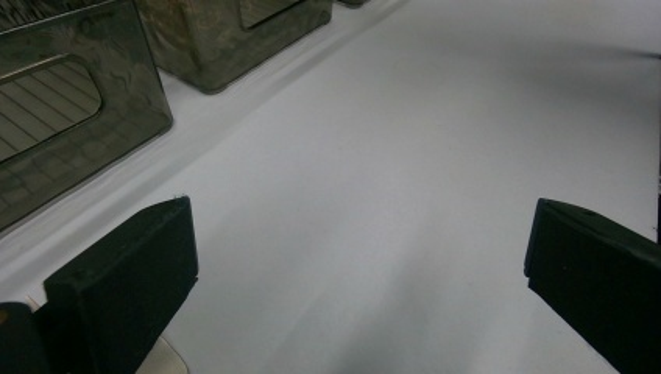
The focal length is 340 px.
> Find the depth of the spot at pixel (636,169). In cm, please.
Measured from the camera, the spot at pixel (636,169) is 21.5 cm away.
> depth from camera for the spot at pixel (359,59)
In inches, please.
Relative to the camera, the spot at pixel (359,59) sits at a depth of 10.7 in.
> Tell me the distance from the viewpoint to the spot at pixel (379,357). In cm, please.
The range from the camera to the spot at pixel (379,357) is 13.6 cm.
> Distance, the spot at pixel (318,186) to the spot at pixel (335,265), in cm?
The distance separating the spot at pixel (318,186) and the spot at pixel (335,265) is roughly 4.8 cm.
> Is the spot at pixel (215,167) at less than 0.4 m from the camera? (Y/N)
Y
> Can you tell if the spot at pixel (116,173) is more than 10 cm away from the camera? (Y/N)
Y
